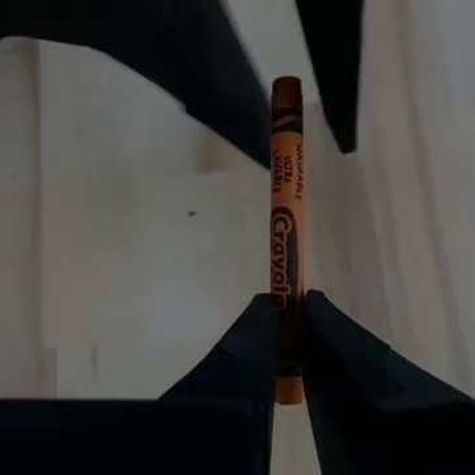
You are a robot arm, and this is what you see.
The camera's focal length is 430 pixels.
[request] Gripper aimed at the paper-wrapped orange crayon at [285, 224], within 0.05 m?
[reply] Yes.
